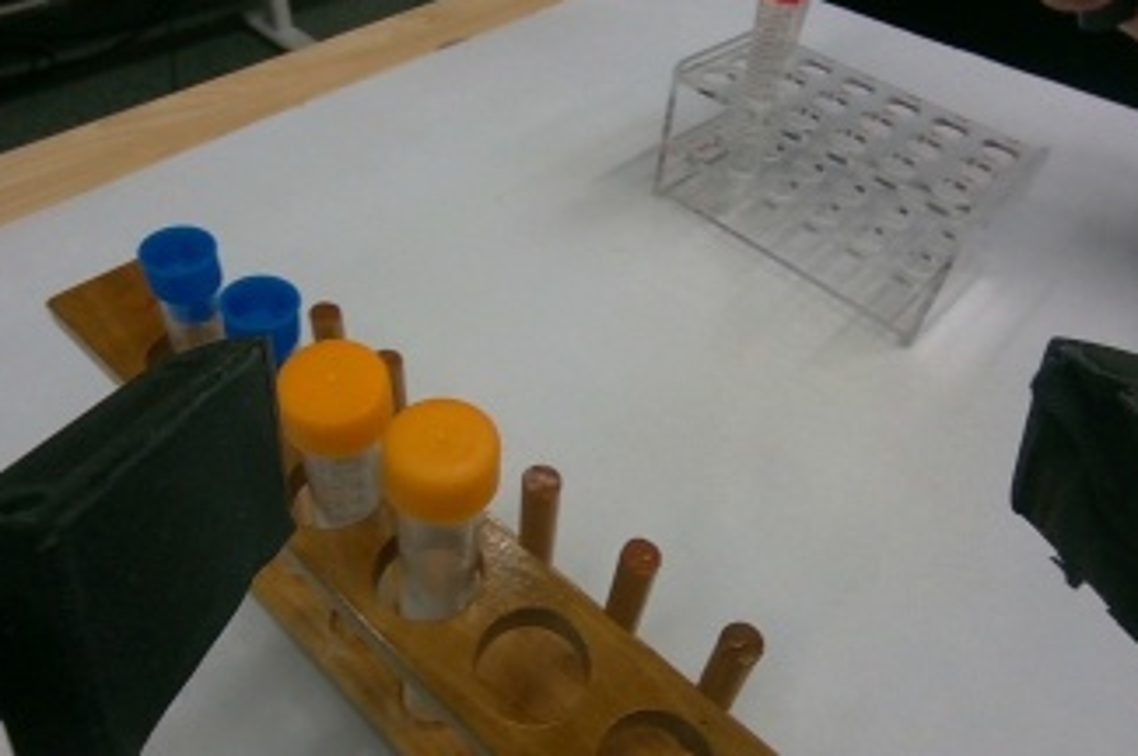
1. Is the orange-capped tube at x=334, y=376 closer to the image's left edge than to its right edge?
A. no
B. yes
B.
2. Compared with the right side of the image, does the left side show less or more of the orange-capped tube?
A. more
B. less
A.
